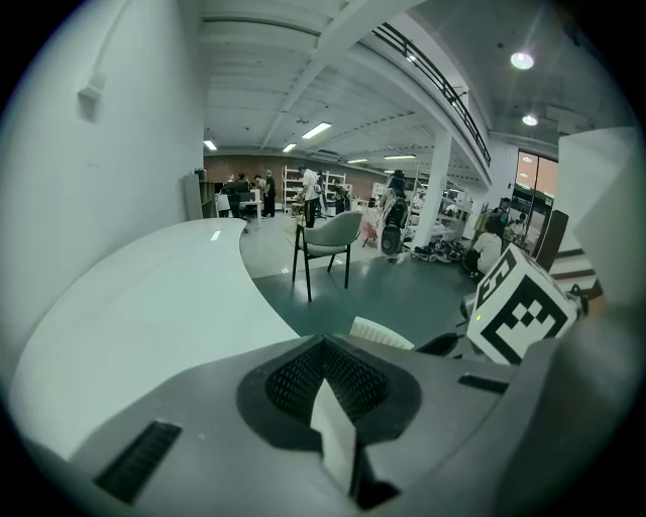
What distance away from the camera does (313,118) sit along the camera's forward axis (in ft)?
8.94

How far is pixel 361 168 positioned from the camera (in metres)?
5.08

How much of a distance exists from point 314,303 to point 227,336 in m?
1.17

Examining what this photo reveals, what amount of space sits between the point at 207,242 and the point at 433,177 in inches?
134.41

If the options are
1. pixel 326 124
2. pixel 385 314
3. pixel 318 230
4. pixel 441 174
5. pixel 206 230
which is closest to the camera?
pixel 206 230

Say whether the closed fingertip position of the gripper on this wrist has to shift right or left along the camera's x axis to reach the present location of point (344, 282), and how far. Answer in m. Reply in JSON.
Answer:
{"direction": "right", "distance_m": 0.226}

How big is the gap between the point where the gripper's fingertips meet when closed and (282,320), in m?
0.12

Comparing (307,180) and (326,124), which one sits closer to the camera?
(326,124)

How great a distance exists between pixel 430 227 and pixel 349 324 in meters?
2.69

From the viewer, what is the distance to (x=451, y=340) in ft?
0.47

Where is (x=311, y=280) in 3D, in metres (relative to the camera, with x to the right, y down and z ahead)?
(-0.108, 0.215, 1.614)

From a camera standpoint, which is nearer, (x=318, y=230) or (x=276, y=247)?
(x=318, y=230)

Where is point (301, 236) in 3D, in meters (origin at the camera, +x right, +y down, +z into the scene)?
(-0.179, -0.206, 1.330)

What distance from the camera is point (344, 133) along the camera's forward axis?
11.665ft

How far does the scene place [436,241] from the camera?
308.9cm

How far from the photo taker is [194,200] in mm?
1032

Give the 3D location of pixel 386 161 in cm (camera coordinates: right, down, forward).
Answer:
(238.3, -366.9, 483.3)

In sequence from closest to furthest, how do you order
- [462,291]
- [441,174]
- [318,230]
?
[318,230] → [462,291] → [441,174]

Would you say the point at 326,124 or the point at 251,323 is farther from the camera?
the point at 326,124

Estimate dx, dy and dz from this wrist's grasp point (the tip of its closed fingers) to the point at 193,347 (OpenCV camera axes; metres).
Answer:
(-0.162, 0.052, 0.026)

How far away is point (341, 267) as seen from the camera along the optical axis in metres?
1.96

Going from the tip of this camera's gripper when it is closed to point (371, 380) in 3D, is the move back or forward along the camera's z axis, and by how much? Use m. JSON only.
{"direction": "back", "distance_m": 0.049}

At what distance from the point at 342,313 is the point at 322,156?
5.79 metres

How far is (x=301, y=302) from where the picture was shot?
1295mm

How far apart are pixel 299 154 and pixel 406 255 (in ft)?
16.78

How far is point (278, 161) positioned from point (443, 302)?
20.184 feet

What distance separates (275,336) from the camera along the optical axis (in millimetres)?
176
